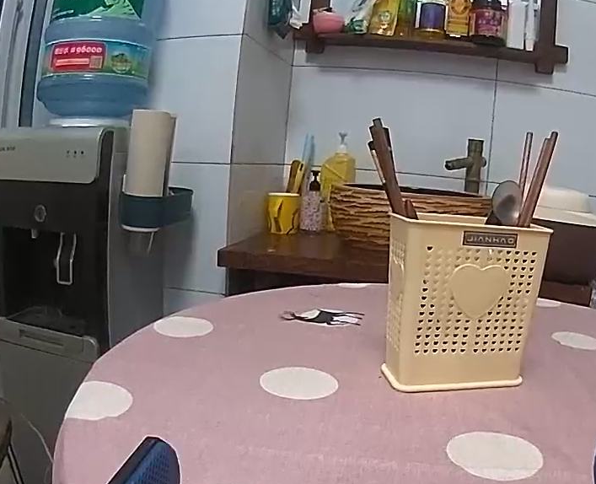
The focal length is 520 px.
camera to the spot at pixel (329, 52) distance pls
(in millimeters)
About 1466 millimeters.
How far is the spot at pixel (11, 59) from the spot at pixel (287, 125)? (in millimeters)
818 millimeters or so.
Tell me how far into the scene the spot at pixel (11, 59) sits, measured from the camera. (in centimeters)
The depth is 106.2 centimeters.
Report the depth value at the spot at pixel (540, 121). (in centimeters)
133.4 centimeters or so.
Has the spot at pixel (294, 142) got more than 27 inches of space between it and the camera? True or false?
true
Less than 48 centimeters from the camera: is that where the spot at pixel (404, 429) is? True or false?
true
